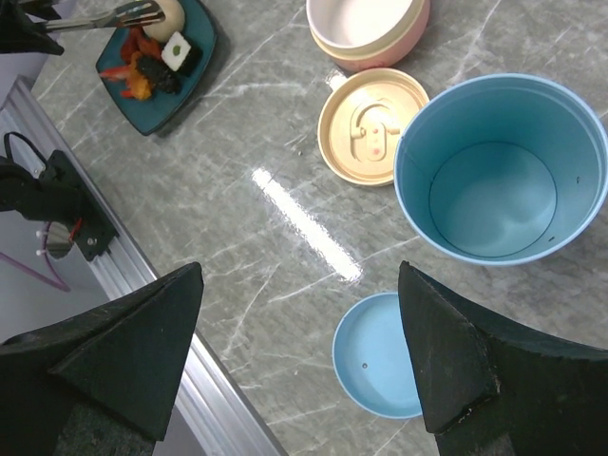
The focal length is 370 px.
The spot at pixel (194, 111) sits 50 centimeters from the camera.
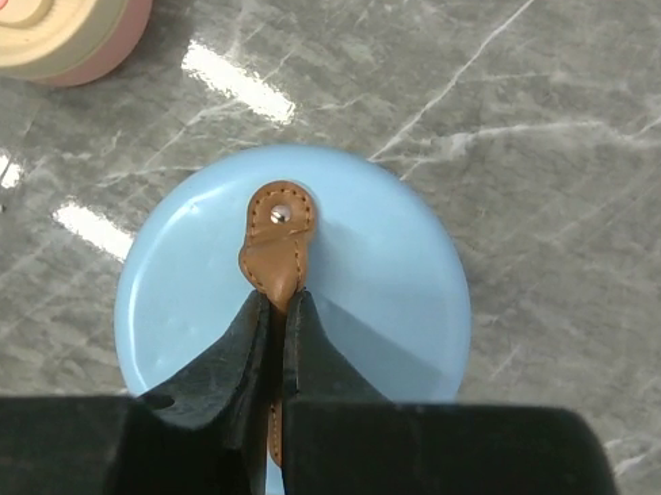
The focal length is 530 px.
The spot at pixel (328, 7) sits 30 centimeters from the camera.
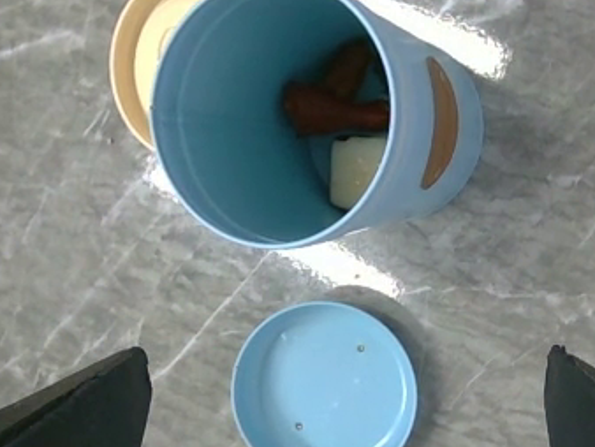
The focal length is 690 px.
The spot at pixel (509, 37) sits 38 centimeters from the camera.
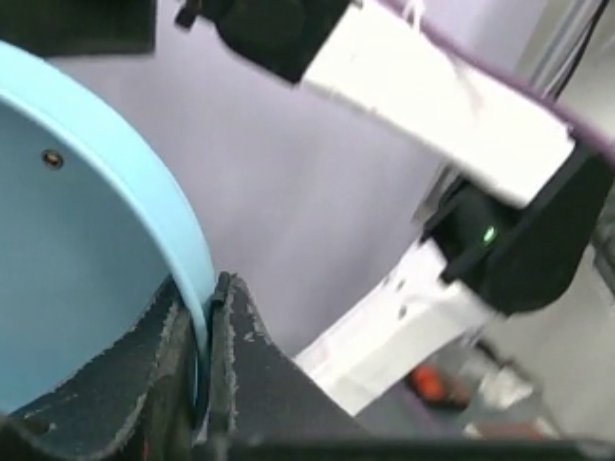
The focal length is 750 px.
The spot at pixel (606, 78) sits 94 centimeters from the camera.
